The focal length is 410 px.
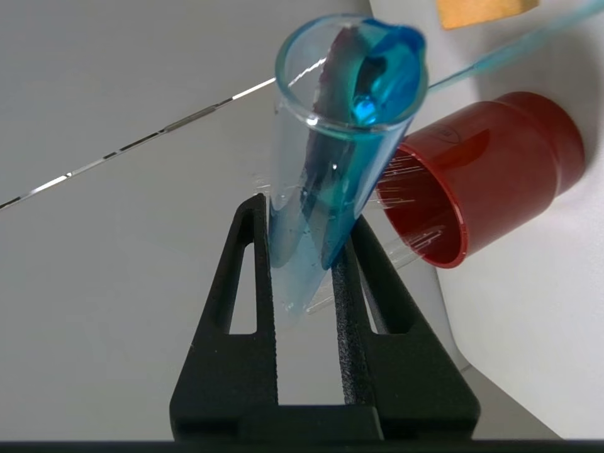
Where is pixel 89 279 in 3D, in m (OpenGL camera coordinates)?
(-0.183, -0.045, -0.333)

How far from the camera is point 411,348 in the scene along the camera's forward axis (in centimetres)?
7.9

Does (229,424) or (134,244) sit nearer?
(229,424)

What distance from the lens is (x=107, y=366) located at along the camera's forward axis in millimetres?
362

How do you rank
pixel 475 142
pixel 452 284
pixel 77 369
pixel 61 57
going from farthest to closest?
1. pixel 452 284
2. pixel 77 369
3. pixel 61 57
4. pixel 475 142

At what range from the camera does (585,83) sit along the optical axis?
0.224m

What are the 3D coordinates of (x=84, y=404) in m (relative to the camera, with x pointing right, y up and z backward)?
(-0.205, -0.168, -0.364)

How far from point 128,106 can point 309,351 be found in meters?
0.302

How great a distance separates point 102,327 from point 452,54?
35.9 cm

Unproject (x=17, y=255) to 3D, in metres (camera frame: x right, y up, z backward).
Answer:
(-0.231, -0.023, -0.307)

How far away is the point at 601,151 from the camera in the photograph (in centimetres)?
23.5

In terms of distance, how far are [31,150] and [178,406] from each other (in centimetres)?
30.2

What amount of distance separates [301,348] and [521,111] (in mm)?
304

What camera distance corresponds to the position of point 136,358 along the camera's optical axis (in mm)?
370

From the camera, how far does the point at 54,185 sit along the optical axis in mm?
302

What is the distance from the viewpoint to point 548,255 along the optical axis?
311 mm

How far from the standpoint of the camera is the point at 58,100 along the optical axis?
0.936 ft

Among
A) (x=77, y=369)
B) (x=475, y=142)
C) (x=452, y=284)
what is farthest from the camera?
(x=452, y=284)

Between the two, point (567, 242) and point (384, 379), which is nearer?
point (384, 379)

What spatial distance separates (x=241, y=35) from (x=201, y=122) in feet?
0.250

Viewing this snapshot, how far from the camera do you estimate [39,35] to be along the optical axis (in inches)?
10.58

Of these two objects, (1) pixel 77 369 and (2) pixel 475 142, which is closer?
(2) pixel 475 142

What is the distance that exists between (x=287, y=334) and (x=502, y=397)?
1.151 ft
